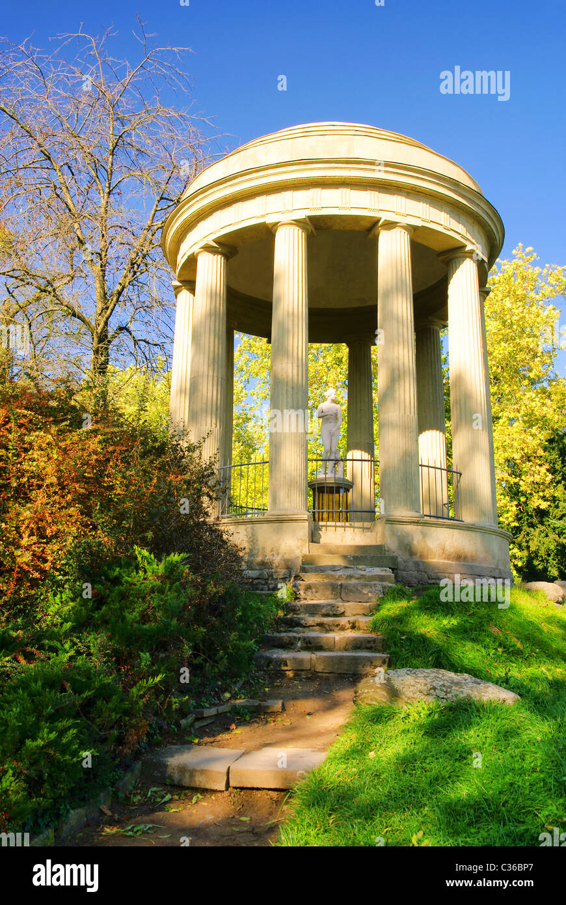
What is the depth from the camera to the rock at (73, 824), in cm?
482.4
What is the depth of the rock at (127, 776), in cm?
556.6
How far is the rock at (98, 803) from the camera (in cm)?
515.6
